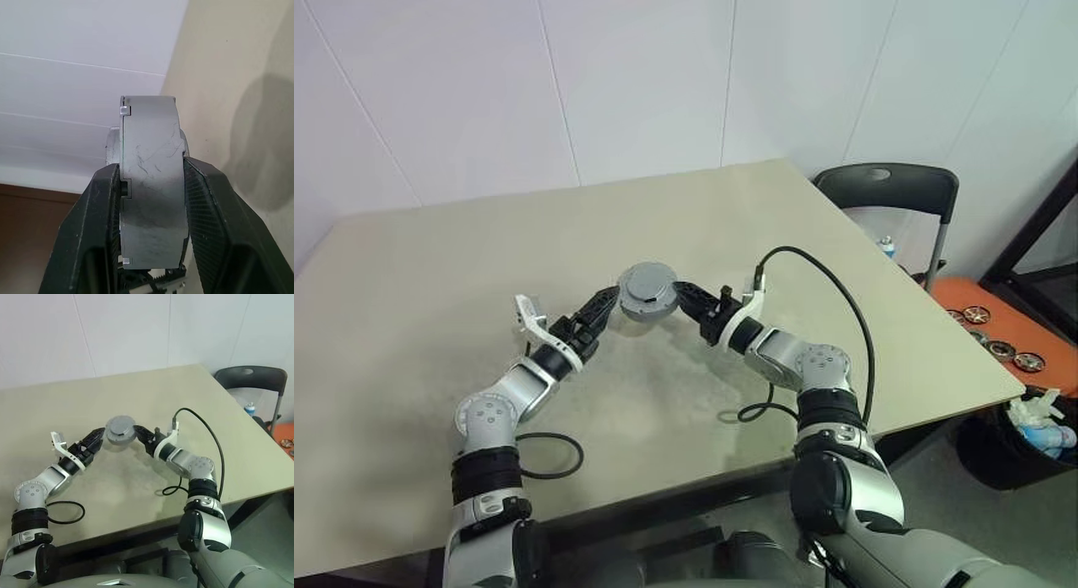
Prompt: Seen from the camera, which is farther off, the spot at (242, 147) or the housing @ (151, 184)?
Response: The spot at (242, 147)

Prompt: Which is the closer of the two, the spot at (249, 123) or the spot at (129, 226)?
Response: The spot at (129, 226)

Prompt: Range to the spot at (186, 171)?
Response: About 9.2 centimetres

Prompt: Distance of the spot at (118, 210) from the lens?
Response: About 8.5 centimetres

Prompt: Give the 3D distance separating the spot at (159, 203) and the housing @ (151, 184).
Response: About 0.8 centimetres

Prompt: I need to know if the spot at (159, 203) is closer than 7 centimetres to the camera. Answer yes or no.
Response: No

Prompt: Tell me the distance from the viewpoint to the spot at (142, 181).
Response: About 9.1 centimetres

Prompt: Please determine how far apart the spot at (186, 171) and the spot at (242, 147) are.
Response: About 11.6 centimetres

